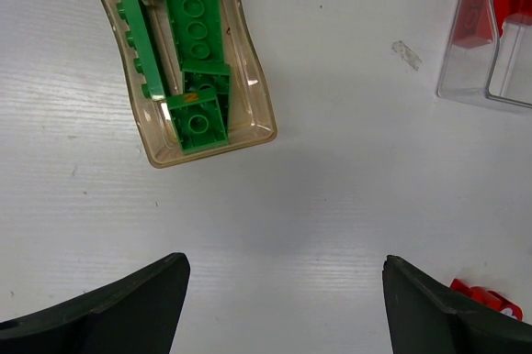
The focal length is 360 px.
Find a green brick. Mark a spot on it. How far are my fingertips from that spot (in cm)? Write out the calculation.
Where the fingertips would meet: at (279, 263), depth ~ 14.9 cm
Green brick: at (195, 110), depth ~ 23.2 cm
Ahead = object depth - fingertip depth = 23.2 - 14.9 = 8.3 cm
Right of the fingertips ~ -5.8 cm
Down from the fingertips ~ -9.0 cm
Straight-line distance = sqrt(ahead**2 + right**2 + down**2) = sqrt(8.3**2 + (-5.8)**2 + (-9.0)**2) = 13.5 cm
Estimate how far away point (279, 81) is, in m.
0.280
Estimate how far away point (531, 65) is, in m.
0.325
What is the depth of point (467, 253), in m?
0.371
